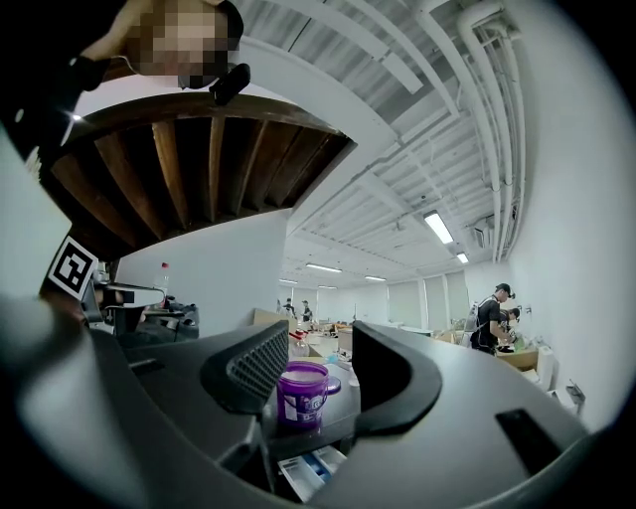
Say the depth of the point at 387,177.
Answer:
About 1571 millimeters.
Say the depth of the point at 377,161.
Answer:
About 1131 millimeters.
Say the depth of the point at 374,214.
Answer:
About 2272 millimeters.
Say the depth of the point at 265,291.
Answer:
About 1640 millimeters.
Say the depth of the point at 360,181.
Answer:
About 1405 millimeters.
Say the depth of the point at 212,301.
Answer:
About 1255 millimeters.
